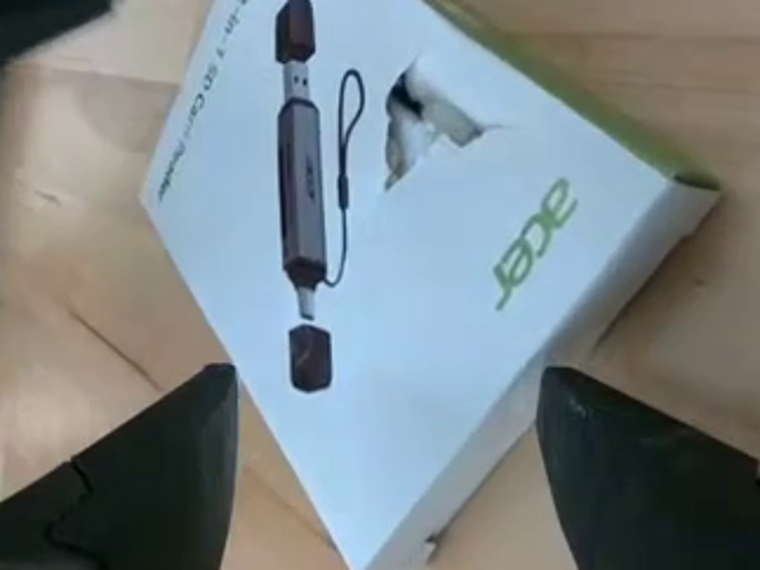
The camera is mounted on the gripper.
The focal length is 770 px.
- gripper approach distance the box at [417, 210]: 15 mm.
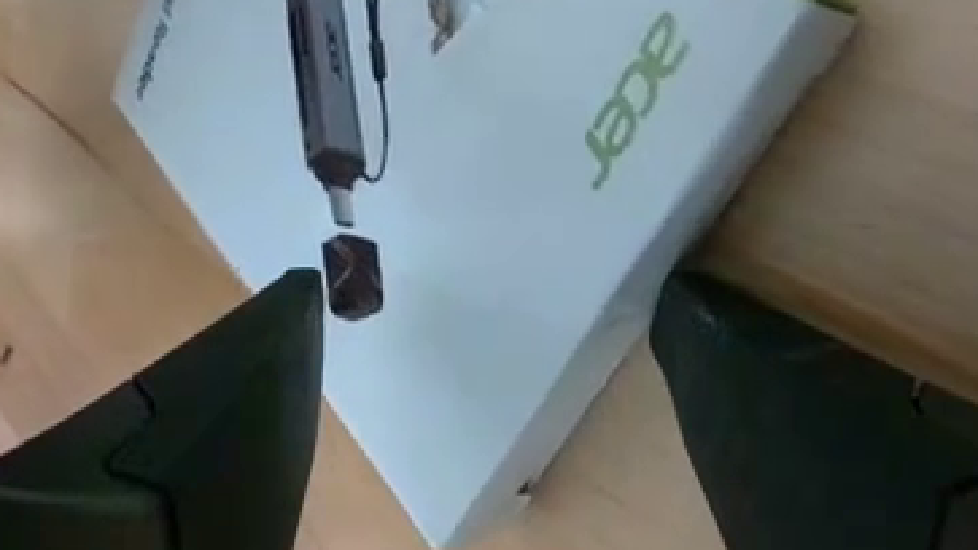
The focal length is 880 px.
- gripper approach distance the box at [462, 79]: 11 mm.
